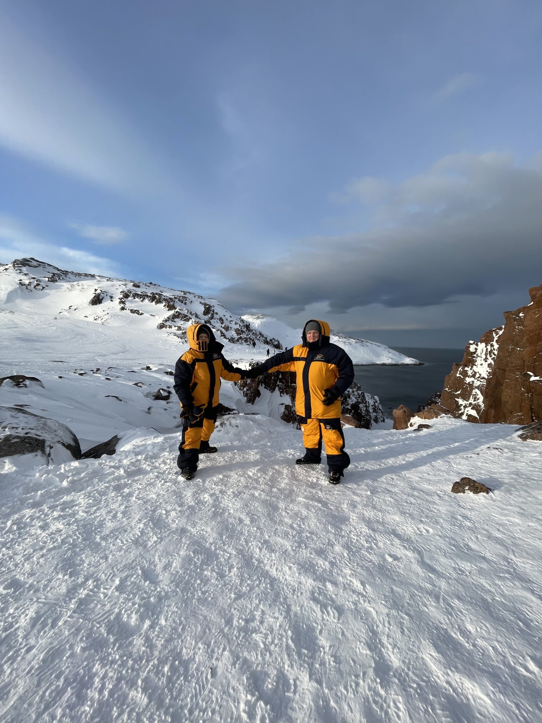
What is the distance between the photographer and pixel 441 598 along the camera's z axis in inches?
80.4

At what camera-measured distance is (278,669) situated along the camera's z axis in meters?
1.62

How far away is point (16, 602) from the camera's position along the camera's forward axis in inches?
79.7

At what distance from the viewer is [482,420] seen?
16.7 m

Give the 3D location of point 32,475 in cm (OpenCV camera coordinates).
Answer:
(-311, 148, 371)

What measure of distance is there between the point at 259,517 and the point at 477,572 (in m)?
1.94

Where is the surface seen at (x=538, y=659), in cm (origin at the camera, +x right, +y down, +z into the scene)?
(154, 171, 164)

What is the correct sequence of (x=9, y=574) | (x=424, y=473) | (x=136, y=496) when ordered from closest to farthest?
(x=9, y=574)
(x=136, y=496)
(x=424, y=473)

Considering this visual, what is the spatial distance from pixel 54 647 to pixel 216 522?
145cm

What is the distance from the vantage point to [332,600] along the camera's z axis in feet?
6.73

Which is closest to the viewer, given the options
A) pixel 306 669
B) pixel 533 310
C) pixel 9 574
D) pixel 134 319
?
pixel 306 669

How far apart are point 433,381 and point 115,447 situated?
8027 centimetres

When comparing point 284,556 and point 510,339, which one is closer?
point 284,556

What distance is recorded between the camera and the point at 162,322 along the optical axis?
158 feet

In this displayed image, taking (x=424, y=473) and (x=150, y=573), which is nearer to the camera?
(x=150, y=573)

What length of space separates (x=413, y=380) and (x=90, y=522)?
274ft

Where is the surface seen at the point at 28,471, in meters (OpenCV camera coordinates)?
(-3.24, 1.46, 3.79)

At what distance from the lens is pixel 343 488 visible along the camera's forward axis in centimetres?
380

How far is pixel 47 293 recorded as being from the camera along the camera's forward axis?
197 feet

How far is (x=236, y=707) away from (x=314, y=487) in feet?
8.01

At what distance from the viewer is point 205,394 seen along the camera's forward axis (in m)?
4.54

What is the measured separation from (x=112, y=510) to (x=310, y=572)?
221 centimetres

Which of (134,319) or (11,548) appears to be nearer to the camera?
(11,548)
